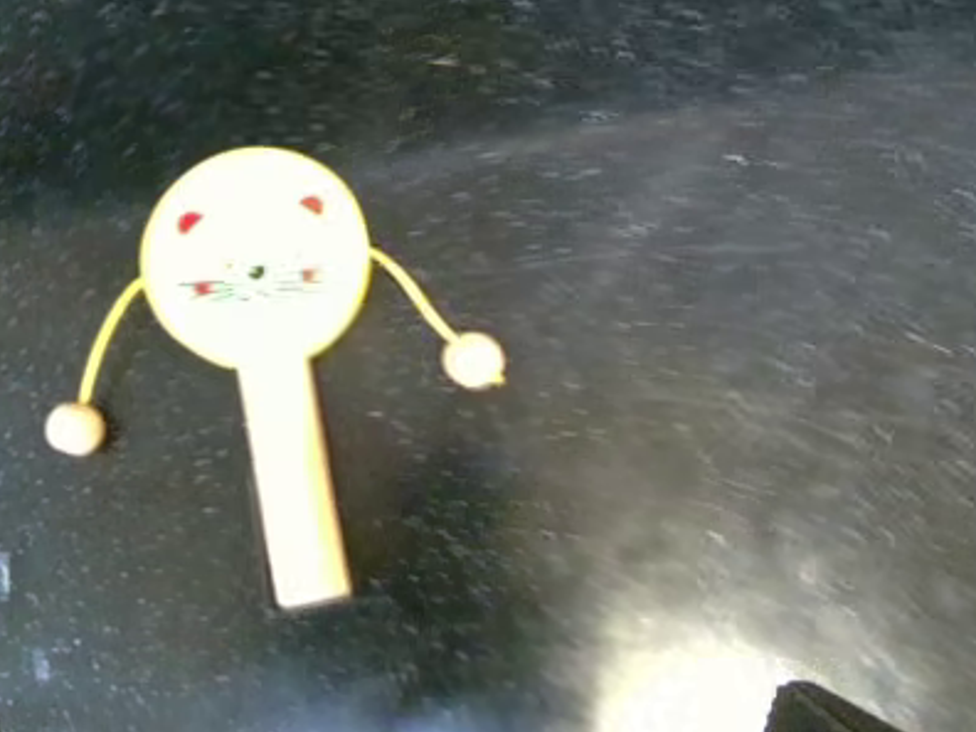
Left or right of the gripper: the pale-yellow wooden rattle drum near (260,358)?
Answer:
left
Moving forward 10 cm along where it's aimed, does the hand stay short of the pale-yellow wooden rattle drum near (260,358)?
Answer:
Nope.
